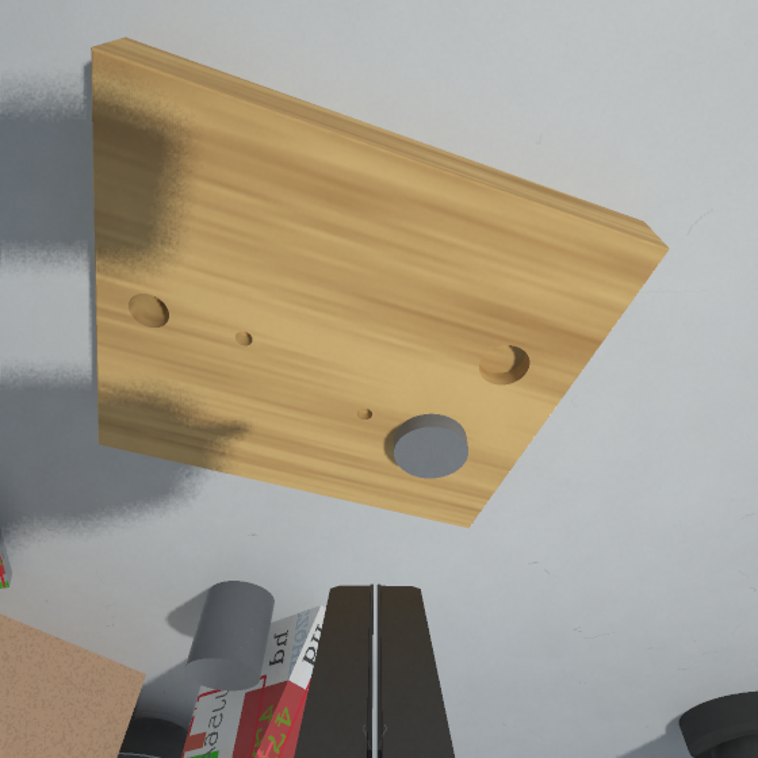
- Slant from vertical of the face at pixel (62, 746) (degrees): 0 degrees
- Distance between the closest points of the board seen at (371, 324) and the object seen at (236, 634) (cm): 10.7cm
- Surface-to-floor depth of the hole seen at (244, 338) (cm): 0.5cm
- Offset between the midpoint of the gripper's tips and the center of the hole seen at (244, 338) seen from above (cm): 4.3cm
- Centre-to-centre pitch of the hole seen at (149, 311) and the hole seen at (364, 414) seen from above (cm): 7.4cm
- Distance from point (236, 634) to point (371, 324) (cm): 18.9cm
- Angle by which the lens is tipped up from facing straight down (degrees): 39 degrees
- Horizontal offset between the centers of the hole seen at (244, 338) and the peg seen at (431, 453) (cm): 7.2cm
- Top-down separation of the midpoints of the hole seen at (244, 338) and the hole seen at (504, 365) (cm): 8.0cm
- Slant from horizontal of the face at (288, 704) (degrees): 65 degrees
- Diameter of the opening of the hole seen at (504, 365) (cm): 1.6cm
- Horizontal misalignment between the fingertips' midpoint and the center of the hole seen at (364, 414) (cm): 3.4cm
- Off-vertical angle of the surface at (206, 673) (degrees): 90 degrees
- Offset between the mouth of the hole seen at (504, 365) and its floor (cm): 0.6cm
